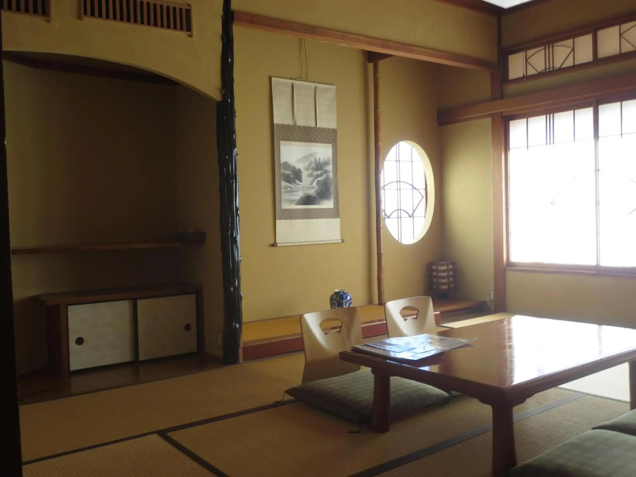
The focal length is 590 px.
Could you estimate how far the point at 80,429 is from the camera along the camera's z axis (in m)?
3.24

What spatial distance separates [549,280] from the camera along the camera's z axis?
20.3 feet

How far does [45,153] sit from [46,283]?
103 centimetres

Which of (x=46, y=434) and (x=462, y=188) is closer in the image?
(x=46, y=434)

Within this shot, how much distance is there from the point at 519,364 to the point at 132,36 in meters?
3.25

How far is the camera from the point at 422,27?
5.64 meters

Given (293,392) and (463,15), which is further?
(463,15)

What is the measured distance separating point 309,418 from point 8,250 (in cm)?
279

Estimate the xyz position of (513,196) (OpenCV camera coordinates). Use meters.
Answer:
(2.17, -0.47, 6.59)

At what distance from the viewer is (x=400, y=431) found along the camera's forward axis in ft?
10.0

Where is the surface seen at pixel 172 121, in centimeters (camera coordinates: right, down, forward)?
(-132, -107, 542)

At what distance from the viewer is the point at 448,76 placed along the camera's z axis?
7145mm

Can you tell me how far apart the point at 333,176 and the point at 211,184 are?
176 cm

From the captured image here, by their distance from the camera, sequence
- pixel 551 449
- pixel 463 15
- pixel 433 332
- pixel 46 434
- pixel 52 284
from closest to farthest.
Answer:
pixel 551 449
pixel 46 434
pixel 433 332
pixel 52 284
pixel 463 15

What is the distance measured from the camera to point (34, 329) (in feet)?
14.9

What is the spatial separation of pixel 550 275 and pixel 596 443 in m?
4.24

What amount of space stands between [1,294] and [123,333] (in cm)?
417

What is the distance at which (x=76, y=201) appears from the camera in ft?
16.1

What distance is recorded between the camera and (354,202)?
6.45m

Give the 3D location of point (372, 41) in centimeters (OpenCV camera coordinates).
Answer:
(48, -173, 522)

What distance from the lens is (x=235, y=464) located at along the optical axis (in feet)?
8.82

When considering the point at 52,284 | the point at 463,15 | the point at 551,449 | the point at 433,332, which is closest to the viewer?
the point at 551,449

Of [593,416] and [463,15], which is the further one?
[463,15]
